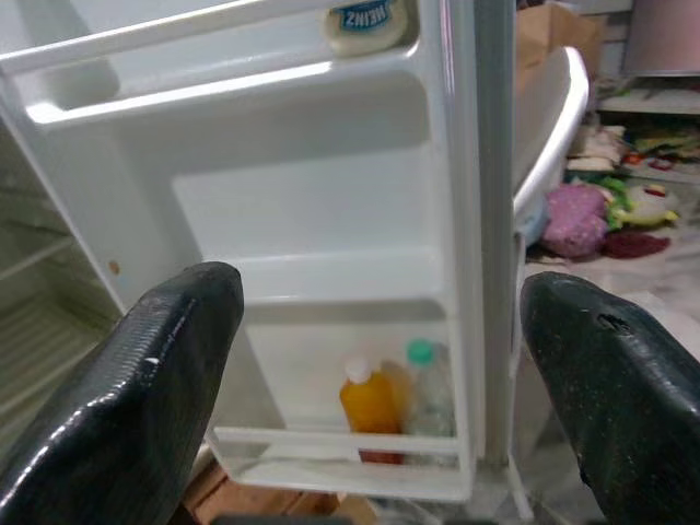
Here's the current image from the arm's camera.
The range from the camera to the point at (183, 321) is 0.069 m.
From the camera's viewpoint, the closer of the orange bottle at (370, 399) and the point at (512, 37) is the point at (512, 37).
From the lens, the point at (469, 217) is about 0.391 m away.
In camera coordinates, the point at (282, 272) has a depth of 0.473 m.
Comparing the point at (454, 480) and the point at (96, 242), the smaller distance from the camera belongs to the point at (96, 242).
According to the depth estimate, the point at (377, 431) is 0.562 m from the camera.
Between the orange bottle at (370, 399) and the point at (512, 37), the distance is 0.411 m.
